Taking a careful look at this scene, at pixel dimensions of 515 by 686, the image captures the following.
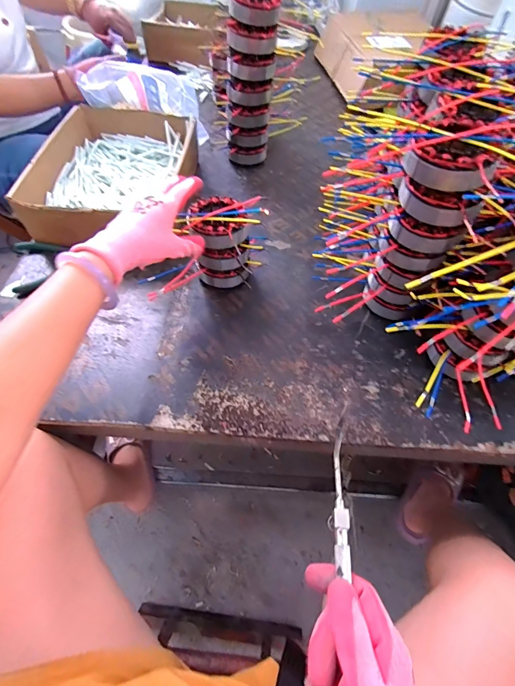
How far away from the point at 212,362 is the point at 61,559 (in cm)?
27.7

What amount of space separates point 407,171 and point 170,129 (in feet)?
1.77

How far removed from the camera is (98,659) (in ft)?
1.18

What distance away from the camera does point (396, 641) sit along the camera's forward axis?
235mm

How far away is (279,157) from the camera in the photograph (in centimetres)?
79.9

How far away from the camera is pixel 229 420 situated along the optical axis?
0.45 m

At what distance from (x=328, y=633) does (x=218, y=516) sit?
0.69 metres

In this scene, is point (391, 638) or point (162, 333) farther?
point (162, 333)

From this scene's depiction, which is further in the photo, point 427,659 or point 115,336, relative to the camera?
point 115,336

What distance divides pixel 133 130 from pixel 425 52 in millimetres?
577

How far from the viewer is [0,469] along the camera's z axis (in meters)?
0.26

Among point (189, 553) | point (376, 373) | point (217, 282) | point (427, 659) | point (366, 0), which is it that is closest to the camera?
point (427, 659)

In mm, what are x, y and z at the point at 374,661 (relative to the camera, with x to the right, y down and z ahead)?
(74, 203, 221)

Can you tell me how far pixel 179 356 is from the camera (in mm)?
496

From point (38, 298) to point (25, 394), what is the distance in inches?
3.55

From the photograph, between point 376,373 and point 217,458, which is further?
point 217,458

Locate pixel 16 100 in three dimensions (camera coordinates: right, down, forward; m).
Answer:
(-0.558, -0.560, 0.803)

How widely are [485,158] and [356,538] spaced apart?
84.5cm

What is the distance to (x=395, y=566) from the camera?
817 millimetres

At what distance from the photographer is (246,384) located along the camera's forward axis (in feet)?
1.57

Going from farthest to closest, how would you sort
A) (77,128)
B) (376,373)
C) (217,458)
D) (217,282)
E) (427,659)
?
(217,458), (77,128), (217,282), (376,373), (427,659)

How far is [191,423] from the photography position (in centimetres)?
44.5

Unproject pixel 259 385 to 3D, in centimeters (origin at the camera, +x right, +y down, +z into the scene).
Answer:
(0.2, 5.8, 47.9)
